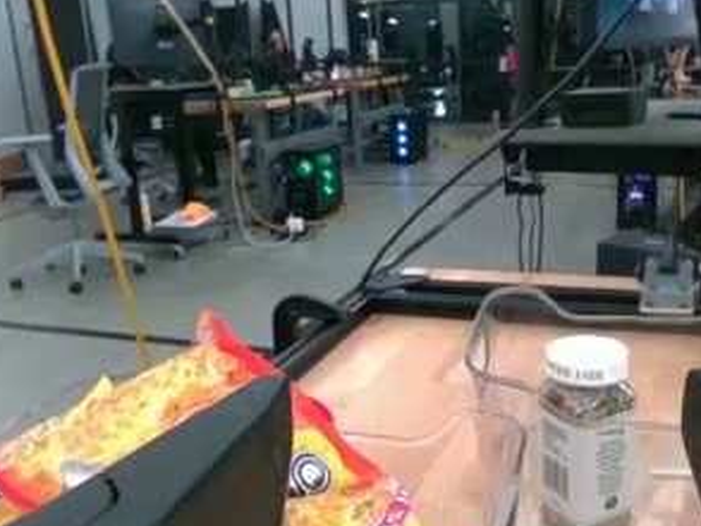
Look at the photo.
**how far apart the surface at (675, 115) and the surface at (393, 94)
Answer in a sentence.**
Measured point to point, the surface at (675, 115) and the surface at (393, 94) are 4.53 metres apart.

**Roughly how far is the surface at (166, 340) from the surface at (690, 520) in the actual scene? Answer in a sentence.**
distance from the surface at (166, 340) to the surface at (690, 520) is roughly 2.69 metres

**Is the surface at (675, 115) more distant from the camera than 0.5 metres? Write 1 for yes and 0 for no.**
1

